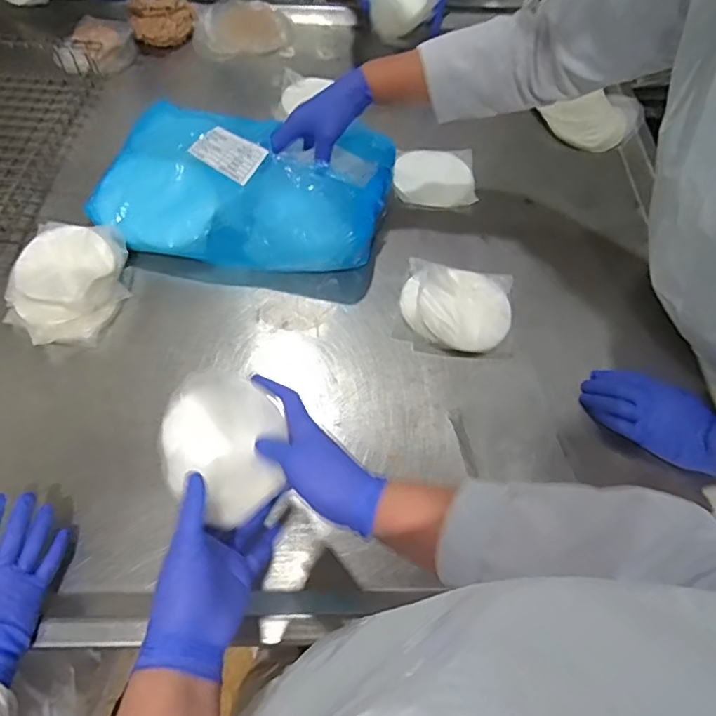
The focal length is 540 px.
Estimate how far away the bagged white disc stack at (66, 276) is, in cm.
71.1
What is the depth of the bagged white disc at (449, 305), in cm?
74.1
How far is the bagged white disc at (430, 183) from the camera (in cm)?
85.9
